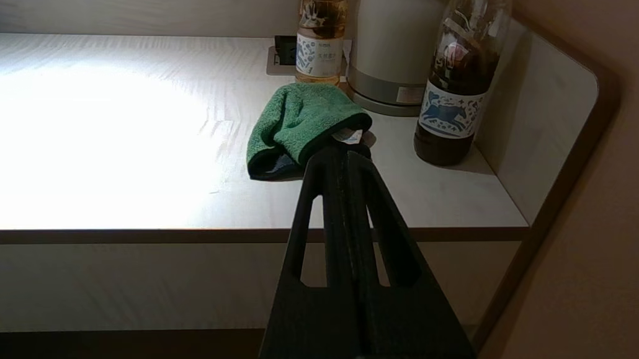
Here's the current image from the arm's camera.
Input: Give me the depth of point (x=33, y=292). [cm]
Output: 40.6 centimetres
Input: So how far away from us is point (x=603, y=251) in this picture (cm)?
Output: 33.6 centimetres
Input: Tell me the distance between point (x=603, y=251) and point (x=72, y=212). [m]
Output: 0.476 metres
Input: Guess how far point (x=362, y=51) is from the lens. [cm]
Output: 52.9 centimetres
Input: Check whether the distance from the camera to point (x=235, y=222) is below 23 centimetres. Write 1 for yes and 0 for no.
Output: 0
